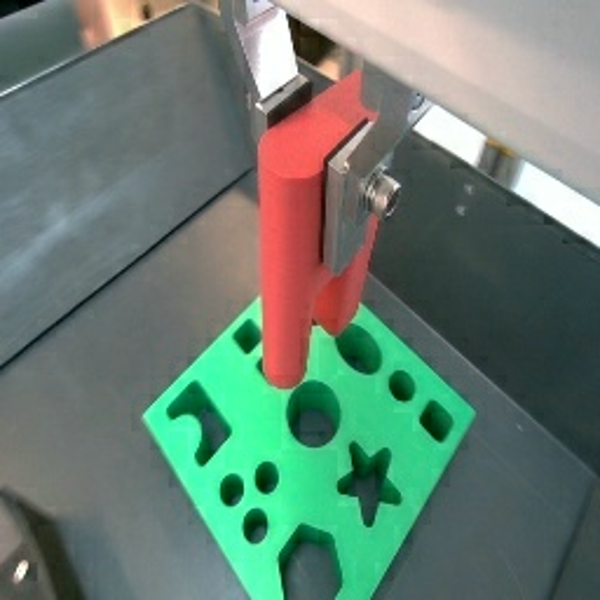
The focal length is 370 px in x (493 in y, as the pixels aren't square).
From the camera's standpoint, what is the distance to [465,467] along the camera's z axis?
0.371 metres

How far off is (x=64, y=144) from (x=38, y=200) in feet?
0.273

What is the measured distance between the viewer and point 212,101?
2.007 ft

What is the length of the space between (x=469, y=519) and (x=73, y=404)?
0.430 metres

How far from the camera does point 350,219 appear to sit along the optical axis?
0.388 ft

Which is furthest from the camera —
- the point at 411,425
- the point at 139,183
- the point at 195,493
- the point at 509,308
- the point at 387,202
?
the point at 139,183

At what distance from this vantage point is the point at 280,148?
0.377 ft

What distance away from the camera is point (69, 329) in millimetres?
459

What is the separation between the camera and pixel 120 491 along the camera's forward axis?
0.368 metres

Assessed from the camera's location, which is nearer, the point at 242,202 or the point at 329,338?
the point at 329,338

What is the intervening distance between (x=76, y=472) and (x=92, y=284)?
7.64 inches

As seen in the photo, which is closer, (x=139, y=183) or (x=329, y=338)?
(x=329, y=338)

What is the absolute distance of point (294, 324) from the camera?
148mm

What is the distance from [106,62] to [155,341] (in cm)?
40.3

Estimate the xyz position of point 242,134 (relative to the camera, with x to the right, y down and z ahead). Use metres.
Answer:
(-0.083, -0.203, 0.598)

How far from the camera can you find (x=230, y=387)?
364 mm

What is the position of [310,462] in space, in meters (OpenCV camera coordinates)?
(0.016, 0.110, 0.328)

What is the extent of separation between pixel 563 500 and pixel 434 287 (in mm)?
202

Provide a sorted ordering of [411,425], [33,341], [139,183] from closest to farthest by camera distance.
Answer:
[411,425]
[33,341]
[139,183]

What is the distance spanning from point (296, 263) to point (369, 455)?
0.243m

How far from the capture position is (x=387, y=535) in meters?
0.300

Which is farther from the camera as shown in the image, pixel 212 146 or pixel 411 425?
pixel 212 146

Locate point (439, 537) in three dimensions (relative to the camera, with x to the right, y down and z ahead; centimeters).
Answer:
(13.8, 16.9, 34.2)
